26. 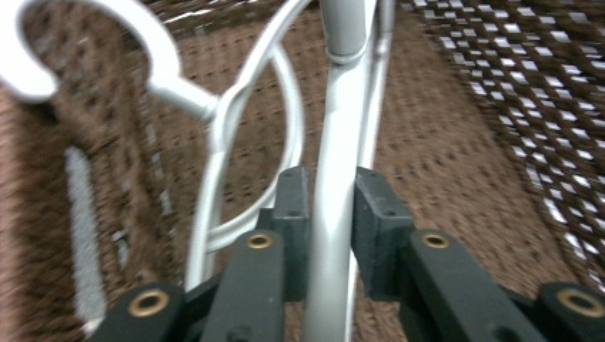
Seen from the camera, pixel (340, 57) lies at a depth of 11 cm.
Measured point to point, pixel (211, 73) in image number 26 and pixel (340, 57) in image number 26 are 16 cm apart.
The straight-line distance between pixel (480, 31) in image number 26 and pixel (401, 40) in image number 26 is 6 cm.
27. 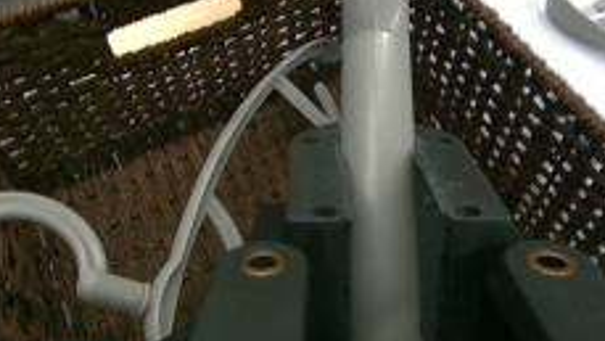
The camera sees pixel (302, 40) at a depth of 38 cm.
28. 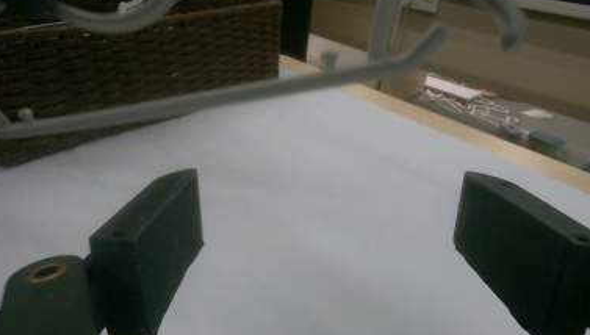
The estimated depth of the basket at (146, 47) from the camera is 37 cm.
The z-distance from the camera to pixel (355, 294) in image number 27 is 9 cm.
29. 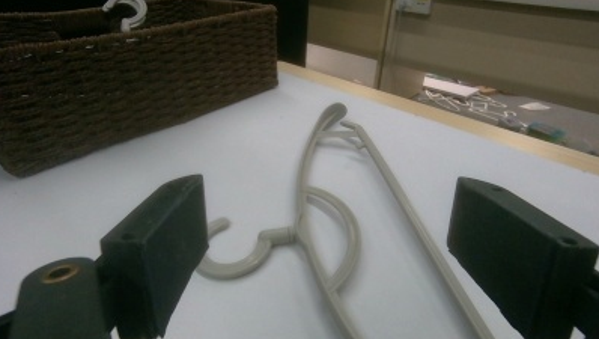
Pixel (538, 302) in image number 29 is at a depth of 7 cm.
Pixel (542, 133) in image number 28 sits 174 cm from the camera.
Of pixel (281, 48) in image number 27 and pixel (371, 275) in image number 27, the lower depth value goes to pixel (371, 275) in image number 27.
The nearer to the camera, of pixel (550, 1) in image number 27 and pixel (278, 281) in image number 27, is pixel (278, 281) in image number 27.
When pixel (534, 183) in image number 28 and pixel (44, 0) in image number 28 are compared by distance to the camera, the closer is pixel (44, 0) in image number 28.
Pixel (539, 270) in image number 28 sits 7 cm from the camera.
